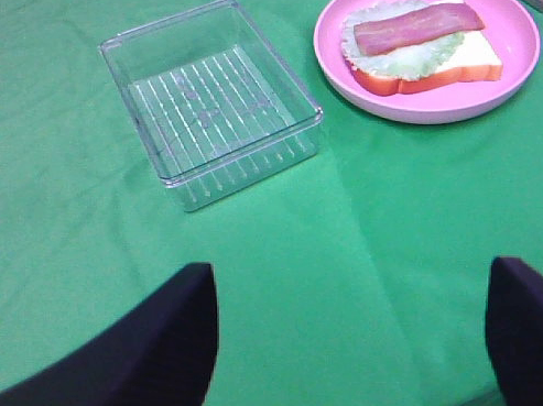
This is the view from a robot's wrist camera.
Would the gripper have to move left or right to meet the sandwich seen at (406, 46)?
right

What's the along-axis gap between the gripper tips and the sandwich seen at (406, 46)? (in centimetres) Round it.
approx. 41 centimetres

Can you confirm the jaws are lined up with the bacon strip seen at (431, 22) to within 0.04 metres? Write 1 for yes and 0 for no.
0

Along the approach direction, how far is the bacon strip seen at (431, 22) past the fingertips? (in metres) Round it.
approx. 0.43 metres

